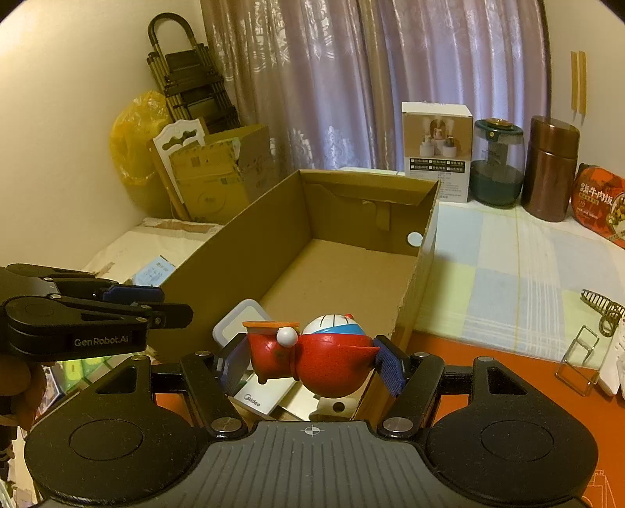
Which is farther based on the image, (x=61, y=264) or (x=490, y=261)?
(x=61, y=264)

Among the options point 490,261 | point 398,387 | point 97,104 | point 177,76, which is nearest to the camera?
point 398,387

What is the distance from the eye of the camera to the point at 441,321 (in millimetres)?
327

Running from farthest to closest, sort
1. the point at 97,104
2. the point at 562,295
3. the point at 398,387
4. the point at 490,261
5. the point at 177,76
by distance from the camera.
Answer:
the point at 177,76, the point at 97,104, the point at 490,261, the point at 562,295, the point at 398,387

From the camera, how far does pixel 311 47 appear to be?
1.20 metres

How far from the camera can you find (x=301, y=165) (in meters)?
1.74

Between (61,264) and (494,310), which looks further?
(61,264)

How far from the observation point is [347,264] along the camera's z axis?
433 millimetres

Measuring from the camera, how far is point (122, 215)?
132.8cm

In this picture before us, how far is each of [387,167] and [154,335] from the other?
1388mm

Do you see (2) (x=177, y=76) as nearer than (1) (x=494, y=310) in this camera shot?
No

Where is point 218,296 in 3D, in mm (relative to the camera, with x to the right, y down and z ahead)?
(-110, 31, 329)

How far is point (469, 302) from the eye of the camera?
0.34m

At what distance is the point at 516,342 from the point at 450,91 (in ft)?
4.18

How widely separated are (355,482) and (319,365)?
0.08m

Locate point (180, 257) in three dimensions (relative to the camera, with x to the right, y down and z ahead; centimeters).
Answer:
(-51.2, -4.9, 105.4)

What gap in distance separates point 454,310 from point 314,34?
1.50 meters

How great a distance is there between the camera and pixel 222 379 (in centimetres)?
9.5

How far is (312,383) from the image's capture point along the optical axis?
12.0 centimetres

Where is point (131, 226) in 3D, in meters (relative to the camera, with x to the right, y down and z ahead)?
(-1.005, -0.245, 1.394)

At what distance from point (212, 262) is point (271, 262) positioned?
0.371ft

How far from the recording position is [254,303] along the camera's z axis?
324 millimetres

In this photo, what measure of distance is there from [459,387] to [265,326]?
85mm
